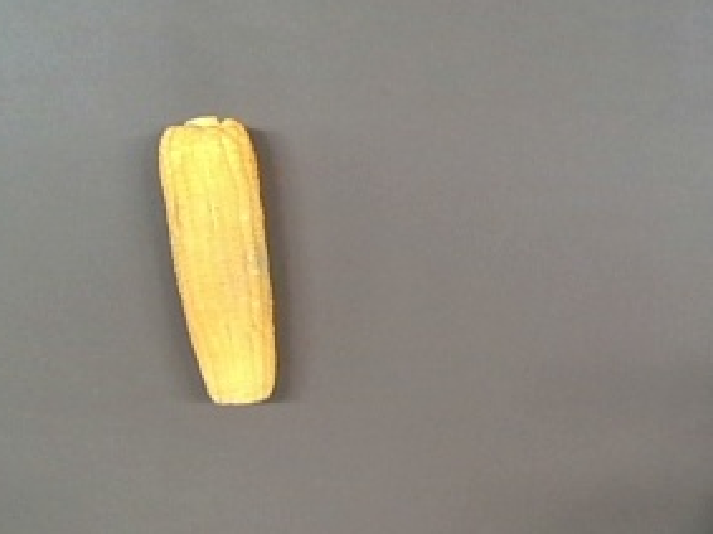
What would you say the width of the corn seen at (205,154) is in inches? 1.9 inches
length the corn seen at (205,154) please
In inches, please. 6.1 inches
Depth of the corn seen at (205,154) from the viewer in inches? 19.7 inches
